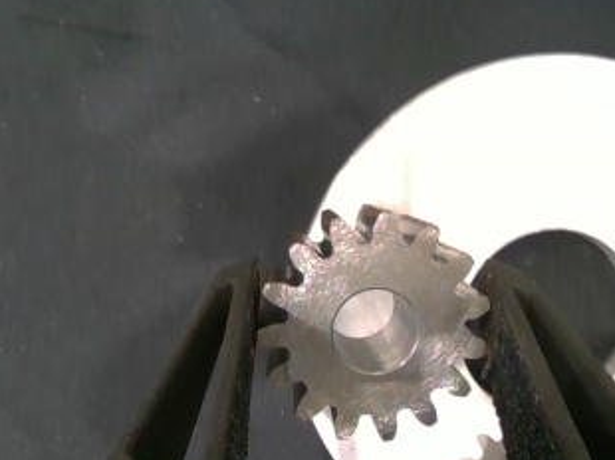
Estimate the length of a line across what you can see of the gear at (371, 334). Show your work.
True span ≈ 3.6 cm
Edges: (364, 415), (382, 212)
Apparent span = √((382 − 364)² + (415 − 212)²) = 204 px
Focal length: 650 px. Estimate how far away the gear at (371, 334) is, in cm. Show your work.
Depth = focal length × true span ÷ apparent span = 650 × 3.6 ÷ 204 = 11.5 cm
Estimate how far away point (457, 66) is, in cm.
16.8
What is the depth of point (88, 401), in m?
0.175
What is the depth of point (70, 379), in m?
0.173
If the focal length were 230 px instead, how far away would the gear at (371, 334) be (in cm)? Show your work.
Depth = focal length × true span ÷ apparent span = 230 × 3.6 ÷ 204 = 4.1 cm
